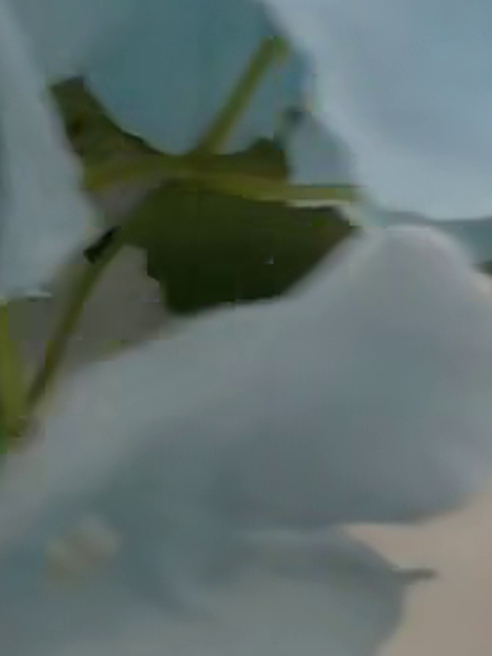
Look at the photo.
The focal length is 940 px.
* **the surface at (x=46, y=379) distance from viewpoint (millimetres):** 153
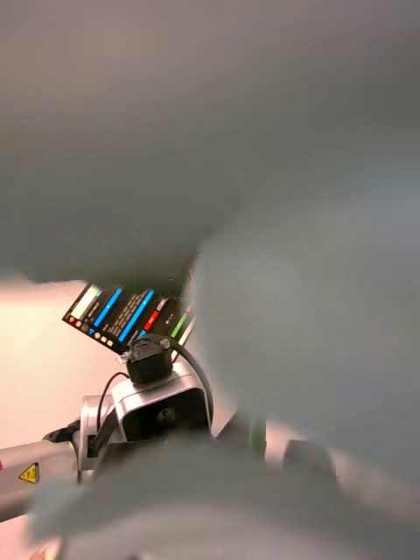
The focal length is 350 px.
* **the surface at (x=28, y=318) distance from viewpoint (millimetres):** 2108
